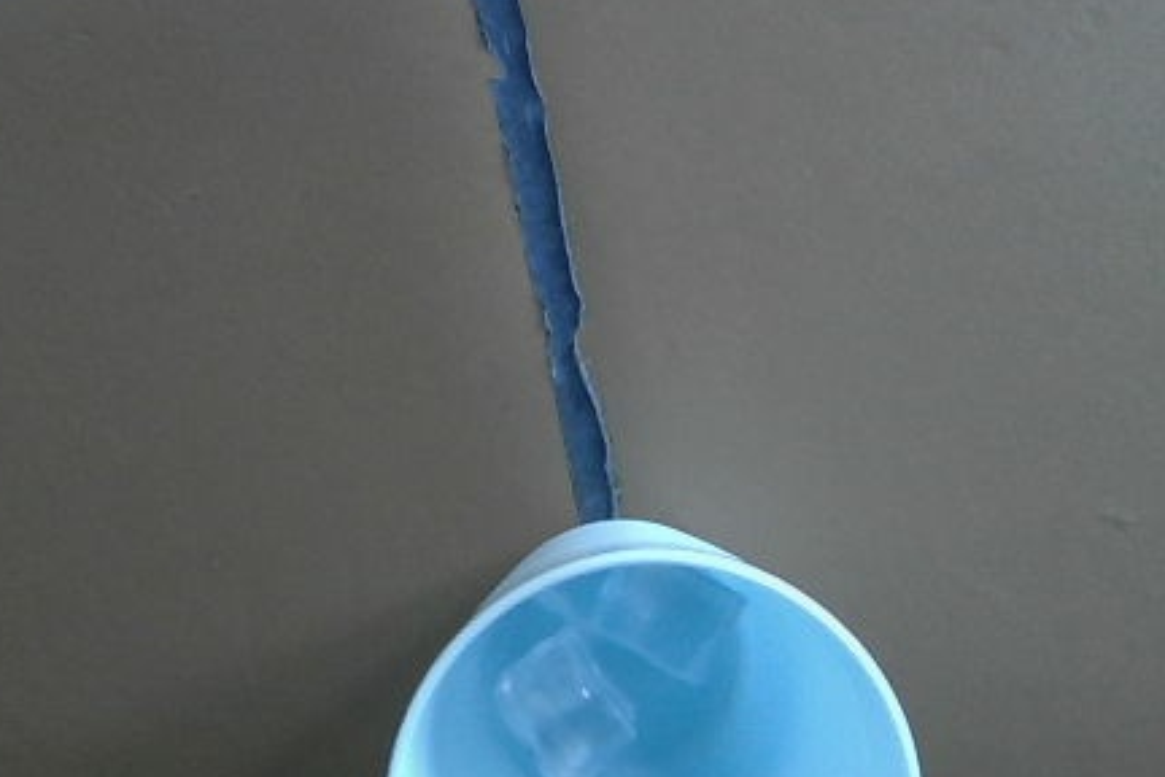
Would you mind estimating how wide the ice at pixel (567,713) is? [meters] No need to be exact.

0.02 meters

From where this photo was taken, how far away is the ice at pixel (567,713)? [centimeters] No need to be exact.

26 centimeters

